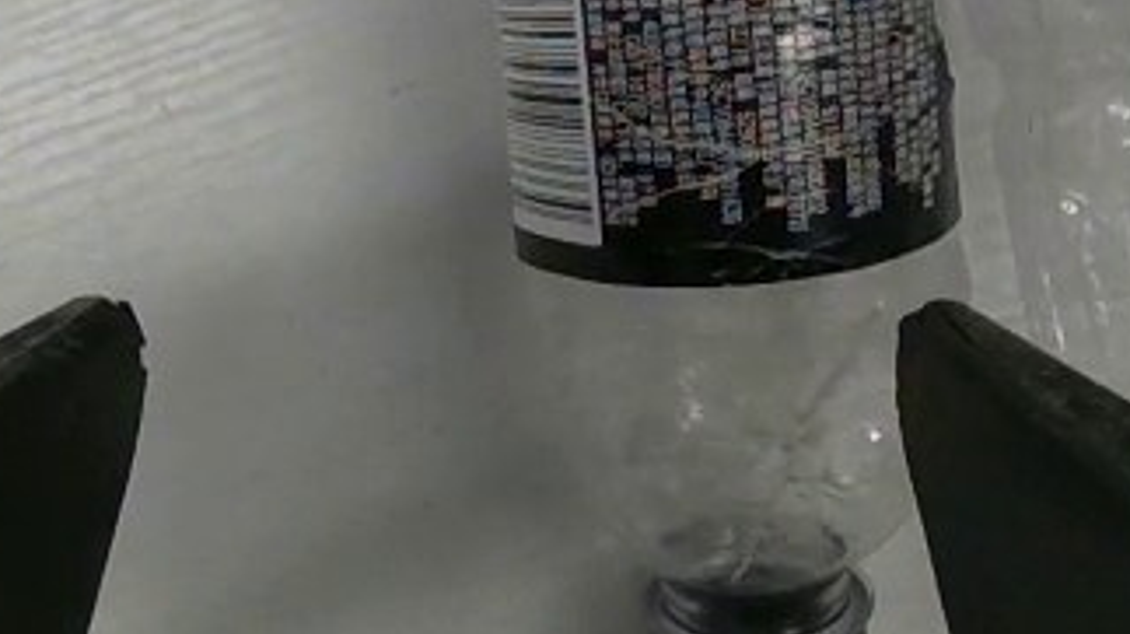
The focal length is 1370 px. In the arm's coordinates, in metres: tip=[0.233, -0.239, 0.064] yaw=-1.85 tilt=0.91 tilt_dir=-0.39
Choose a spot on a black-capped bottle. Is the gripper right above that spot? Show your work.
Black-capped bottle: at (722, 71)
Spot straight below the gripper: (483, 296)
Offset right in the image ≈ 0.022 m
Offset up in the image ≈ 0.028 m
Image right, in the arm's axes = (cos(yaw), sin(yaw)) = (cos(-1.85), sin(-1.85)) = (-0.276, -0.961)
Image up, in the arm's axes = (-sin(yaw), cos(yaw)) = (0.961, -0.276)
Move = offset right × image right + offset up × image up = 0.022 × (-0.276, -0.961) + 0.028 × (0.961, -0.276) = (0.021, -0.029) m
New position = tip + move = (0.233, -0.239) + (0.021, -0.029) = (0.254, -0.268) m
Distance to move = √(0.021² + (-0.029)²) = 0.036 m
Lined up (within 0.02 m)? 0.036 ≥ 0.02, so no
